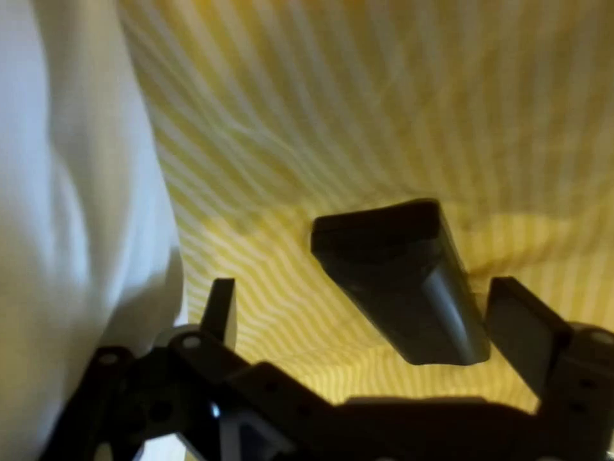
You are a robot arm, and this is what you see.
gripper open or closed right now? open
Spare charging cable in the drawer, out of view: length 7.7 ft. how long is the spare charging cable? The spare charging cable is 7.7 ft long.
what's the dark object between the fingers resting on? yellow and white striped fabric
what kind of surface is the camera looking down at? It's a soft fabric surface, slightly wrinkled, like bedding or a cloth.
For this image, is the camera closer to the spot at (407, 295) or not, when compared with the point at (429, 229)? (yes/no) no
